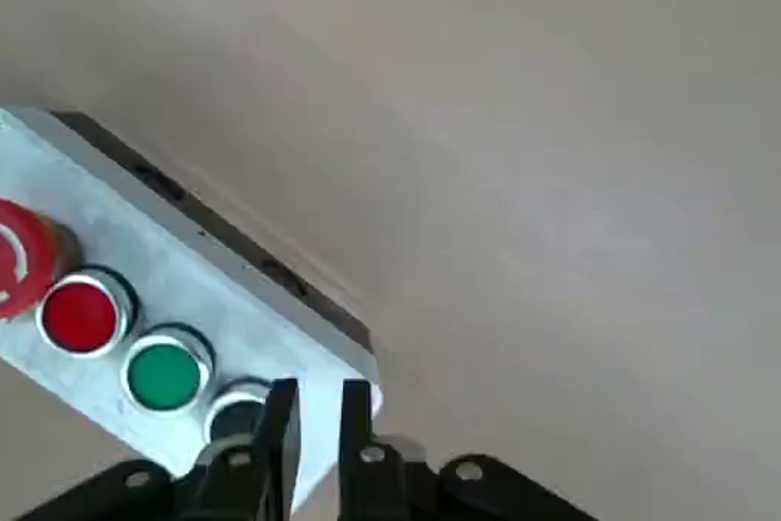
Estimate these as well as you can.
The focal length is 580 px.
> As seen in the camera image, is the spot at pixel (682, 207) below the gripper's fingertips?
no
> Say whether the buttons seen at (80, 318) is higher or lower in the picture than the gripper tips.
higher
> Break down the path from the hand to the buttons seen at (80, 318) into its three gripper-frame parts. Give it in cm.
left 8.0, then up 1.4, then forward 3.0
